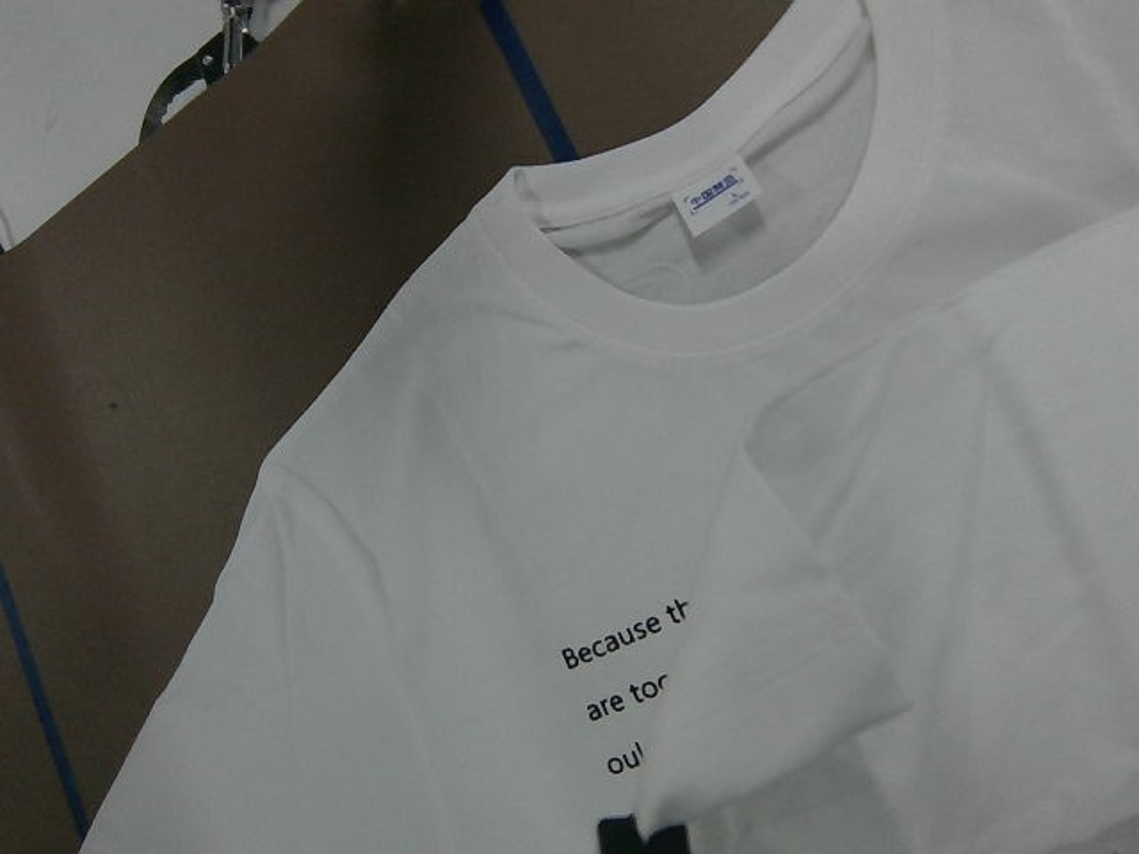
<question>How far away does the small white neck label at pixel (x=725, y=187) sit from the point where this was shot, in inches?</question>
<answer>~12.9 in</answer>
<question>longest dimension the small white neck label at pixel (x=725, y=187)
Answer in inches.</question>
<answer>~1.2 in</answer>
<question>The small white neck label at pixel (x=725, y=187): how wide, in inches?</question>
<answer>~0.7 in</answer>
